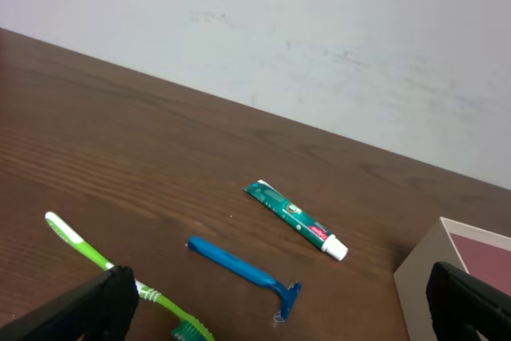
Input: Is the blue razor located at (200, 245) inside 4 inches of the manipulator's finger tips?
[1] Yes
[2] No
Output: [2] No
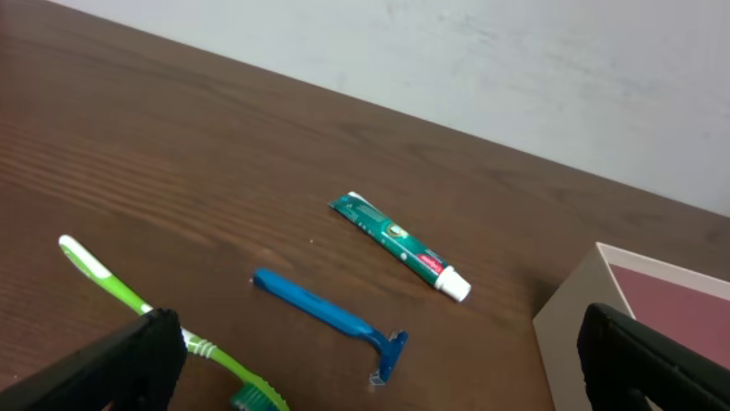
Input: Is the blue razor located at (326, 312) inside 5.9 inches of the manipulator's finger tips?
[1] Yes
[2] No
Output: [2] No
